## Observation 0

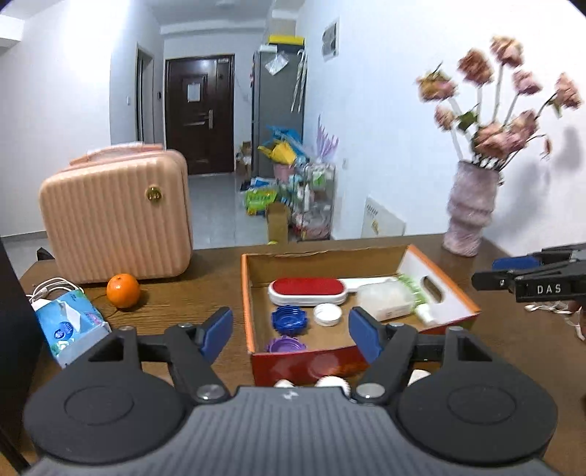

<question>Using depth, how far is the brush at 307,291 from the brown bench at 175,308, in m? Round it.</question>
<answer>~0.23 meters</answer>
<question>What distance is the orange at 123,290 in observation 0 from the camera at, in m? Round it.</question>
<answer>I'd say 0.40 meters.</answer>
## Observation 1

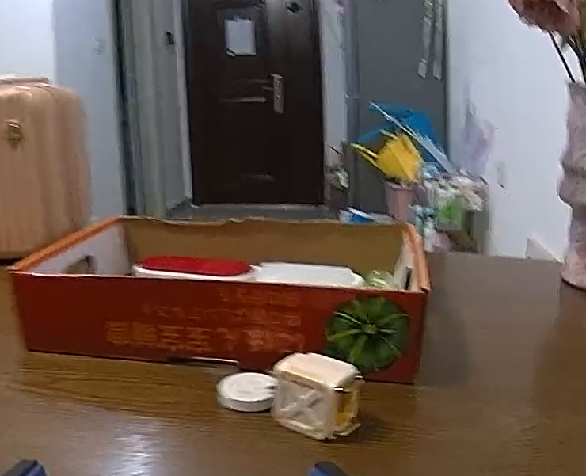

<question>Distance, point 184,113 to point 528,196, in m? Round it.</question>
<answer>Straight line: 3.85 meters.</answer>
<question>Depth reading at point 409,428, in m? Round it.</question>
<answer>The camera is 0.36 meters from point 409,428.</answer>
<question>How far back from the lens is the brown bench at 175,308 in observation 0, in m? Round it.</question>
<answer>It's 0.43 meters away.</answer>
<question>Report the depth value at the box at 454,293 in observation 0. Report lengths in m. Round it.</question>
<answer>The box at 454,293 in observation 0 sits about 0.38 meters away.</answer>
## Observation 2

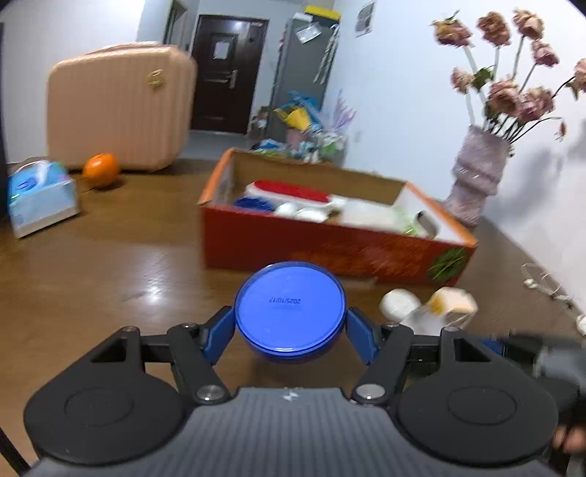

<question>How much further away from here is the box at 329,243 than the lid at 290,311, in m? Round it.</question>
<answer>Roughly 0.12 meters.</answer>
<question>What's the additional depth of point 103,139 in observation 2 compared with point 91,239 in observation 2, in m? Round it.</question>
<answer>About 0.12 meters further away.</answer>
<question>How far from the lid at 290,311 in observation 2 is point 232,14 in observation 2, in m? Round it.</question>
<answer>5.00 meters</answer>
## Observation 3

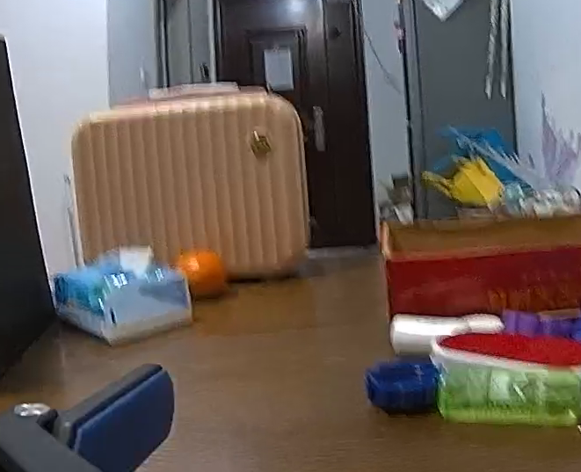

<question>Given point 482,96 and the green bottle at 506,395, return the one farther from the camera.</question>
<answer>Point 482,96 is further.</answer>
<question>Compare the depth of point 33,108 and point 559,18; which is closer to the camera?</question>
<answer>The closer one is point 559,18.</answer>
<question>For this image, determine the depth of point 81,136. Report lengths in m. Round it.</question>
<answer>It's about 0.83 meters away.</answer>
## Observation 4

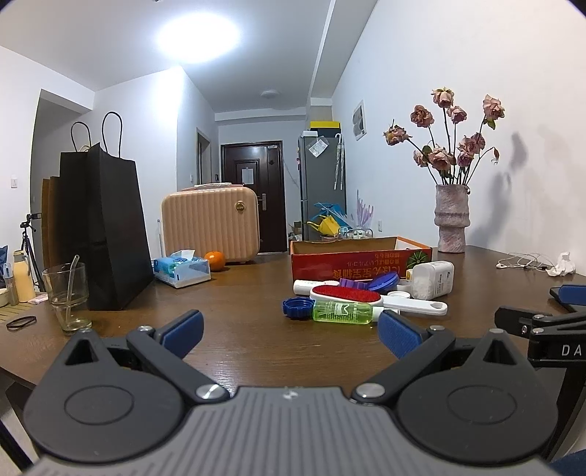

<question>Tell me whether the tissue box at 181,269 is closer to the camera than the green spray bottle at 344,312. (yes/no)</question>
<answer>no</answer>
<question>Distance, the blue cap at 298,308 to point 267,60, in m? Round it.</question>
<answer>I'd say 3.44 meters.</answer>
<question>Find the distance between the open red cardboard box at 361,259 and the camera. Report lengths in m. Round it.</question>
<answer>0.58 meters from the camera.</answer>
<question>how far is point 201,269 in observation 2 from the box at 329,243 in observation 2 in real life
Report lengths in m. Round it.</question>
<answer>It comes to 0.13 meters.</answer>
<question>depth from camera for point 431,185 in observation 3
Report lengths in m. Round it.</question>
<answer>Looks like 3.34 meters.</answer>
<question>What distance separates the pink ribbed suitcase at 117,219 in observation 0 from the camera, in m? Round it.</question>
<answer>About 0.41 meters.</answer>
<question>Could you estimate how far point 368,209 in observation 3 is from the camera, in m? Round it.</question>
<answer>About 5.20 meters.</answer>
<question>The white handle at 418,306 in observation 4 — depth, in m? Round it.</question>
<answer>Close to 0.38 meters.</answer>
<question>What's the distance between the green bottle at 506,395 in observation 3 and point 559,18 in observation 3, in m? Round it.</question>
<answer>It comes to 2.38 meters.</answer>
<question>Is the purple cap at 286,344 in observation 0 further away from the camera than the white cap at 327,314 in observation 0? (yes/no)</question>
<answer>no</answer>
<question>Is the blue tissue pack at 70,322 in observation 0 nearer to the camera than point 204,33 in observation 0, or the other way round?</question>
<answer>The blue tissue pack at 70,322 in observation 0 is closer.</answer>
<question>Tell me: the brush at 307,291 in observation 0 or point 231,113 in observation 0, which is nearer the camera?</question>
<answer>The brush at 307,291 in observation 0 is the nearer one.</answer>
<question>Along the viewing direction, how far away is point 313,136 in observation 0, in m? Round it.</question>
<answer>2.53 meters.</answer>
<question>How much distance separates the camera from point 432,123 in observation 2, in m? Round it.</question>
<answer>1.04 meters or so.</answer>
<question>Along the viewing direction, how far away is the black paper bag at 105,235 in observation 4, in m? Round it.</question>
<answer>Roughly 0.43 meters.</answer>
